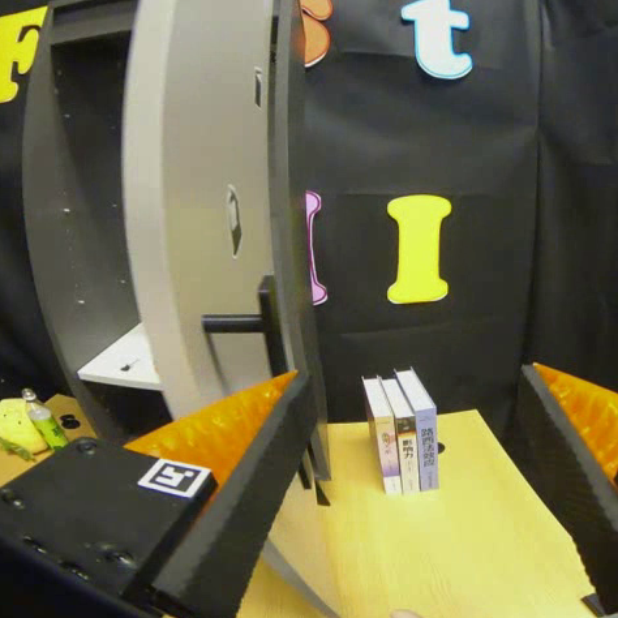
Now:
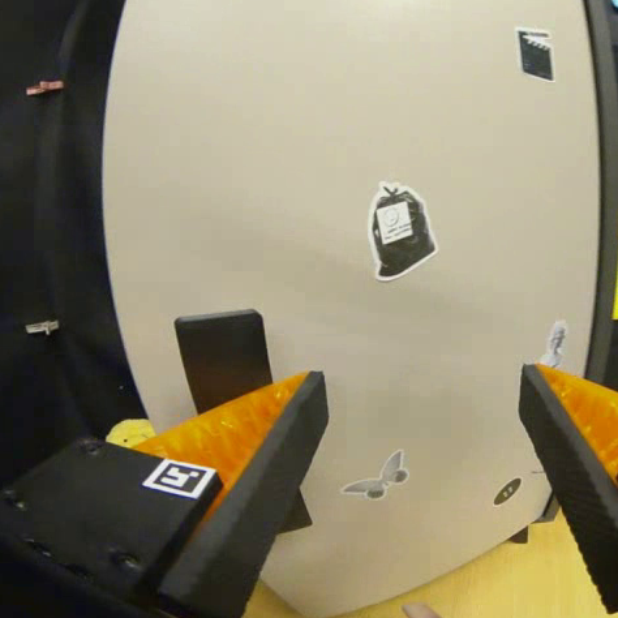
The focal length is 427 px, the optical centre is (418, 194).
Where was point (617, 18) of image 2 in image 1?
[403, 30]
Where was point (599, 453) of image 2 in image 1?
on the gripper
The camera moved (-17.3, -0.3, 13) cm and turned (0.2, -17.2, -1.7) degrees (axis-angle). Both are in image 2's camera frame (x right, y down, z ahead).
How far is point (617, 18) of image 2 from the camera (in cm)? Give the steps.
Match in image 1: (403, 30)
Lens distortion: too large to triangulate
Depth by eye ≈ 81.1 cm
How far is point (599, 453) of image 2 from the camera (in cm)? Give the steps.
Match in image 1: it moves with the camera, so can't triangulate
Depth by eye ≈ 8.3 cm
